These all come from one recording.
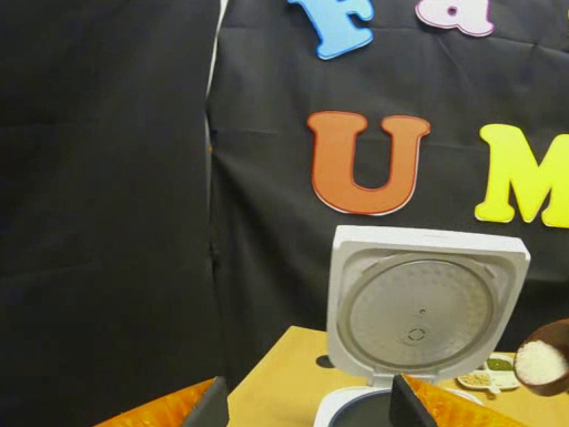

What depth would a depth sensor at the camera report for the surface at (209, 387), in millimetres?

132 mm

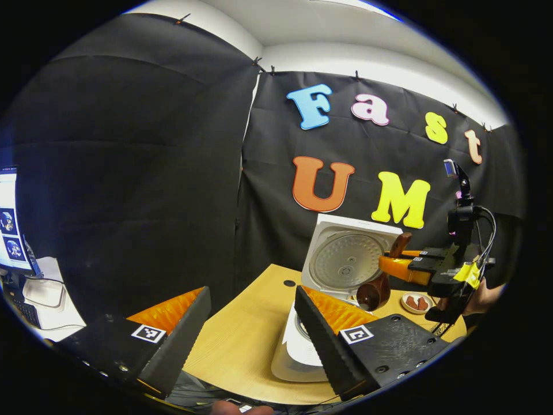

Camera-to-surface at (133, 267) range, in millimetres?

520 mm

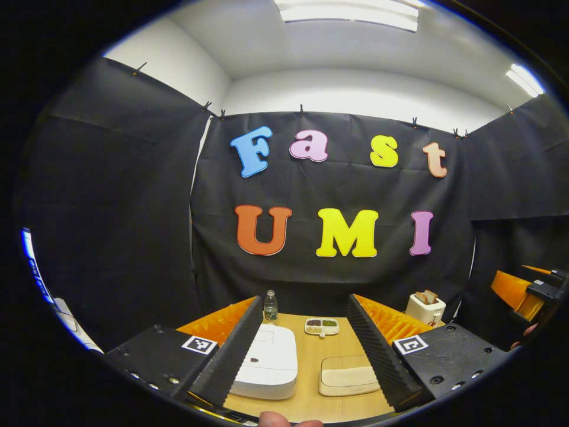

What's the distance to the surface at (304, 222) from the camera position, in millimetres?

990 mm

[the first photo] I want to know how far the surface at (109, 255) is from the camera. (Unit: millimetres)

733 mm

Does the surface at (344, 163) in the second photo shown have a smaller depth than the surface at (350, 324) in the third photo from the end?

no

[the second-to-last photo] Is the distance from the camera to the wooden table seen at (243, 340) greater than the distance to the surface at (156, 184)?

no

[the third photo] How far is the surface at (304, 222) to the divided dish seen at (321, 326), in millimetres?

596 mm

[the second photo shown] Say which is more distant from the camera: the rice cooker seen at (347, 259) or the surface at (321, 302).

the rice cooker seen at (347, 259)

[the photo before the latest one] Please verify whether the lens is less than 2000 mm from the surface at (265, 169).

yes

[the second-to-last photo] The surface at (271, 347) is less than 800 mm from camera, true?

yes

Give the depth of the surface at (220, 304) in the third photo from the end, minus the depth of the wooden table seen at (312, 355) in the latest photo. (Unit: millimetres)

554 mm

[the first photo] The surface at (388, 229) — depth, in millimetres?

381 mm

